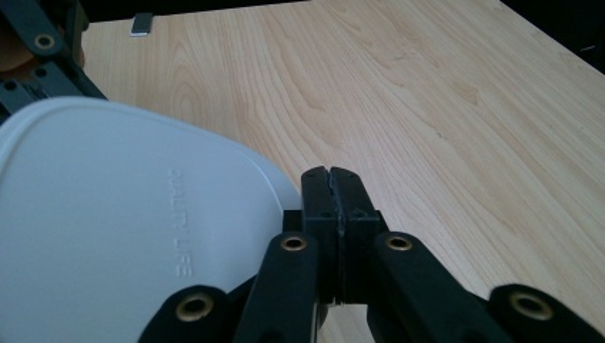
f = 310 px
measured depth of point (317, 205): 9 centimetres
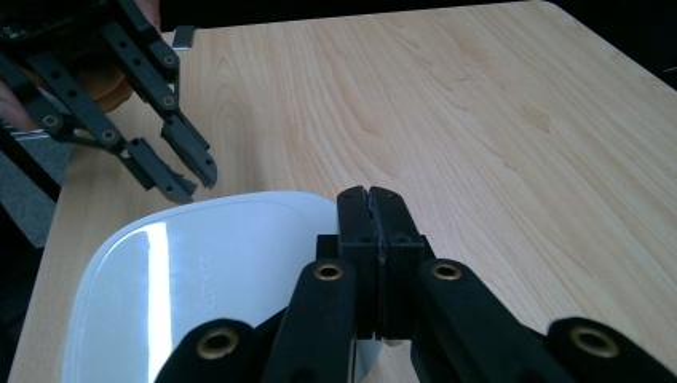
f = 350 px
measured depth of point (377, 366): 20 centimetres
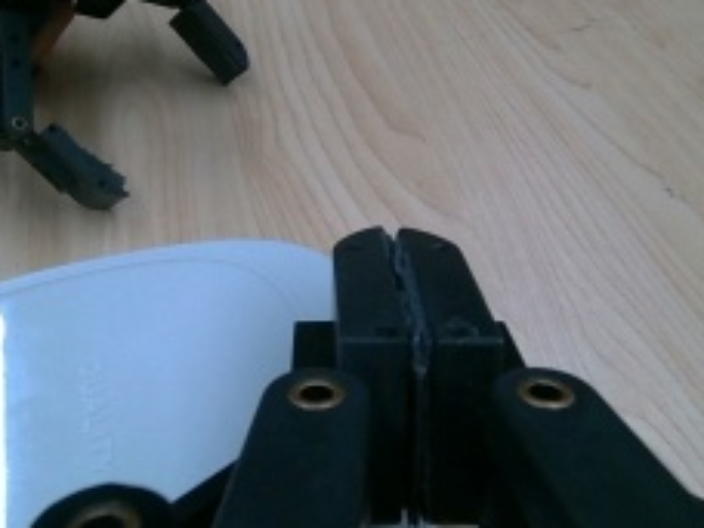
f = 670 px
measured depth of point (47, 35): 28 centimetres
